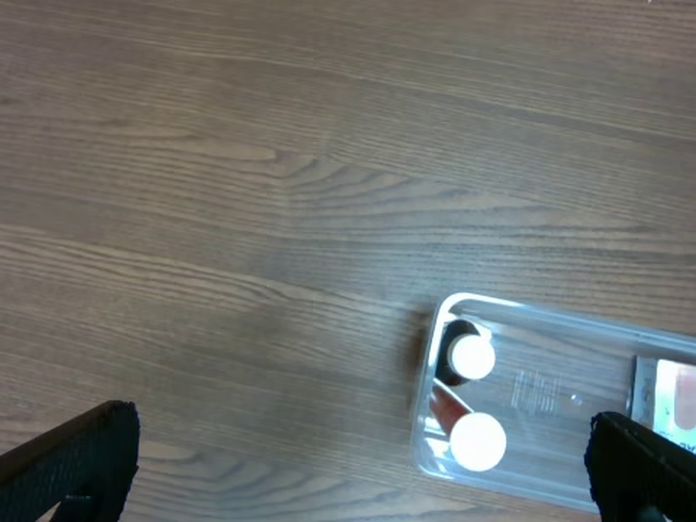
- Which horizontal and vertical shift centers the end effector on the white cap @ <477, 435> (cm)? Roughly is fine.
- Right by 7 centimeters; down by 15 centimeters.
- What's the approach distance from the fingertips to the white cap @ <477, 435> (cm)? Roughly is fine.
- Roughly 14 centimeters.
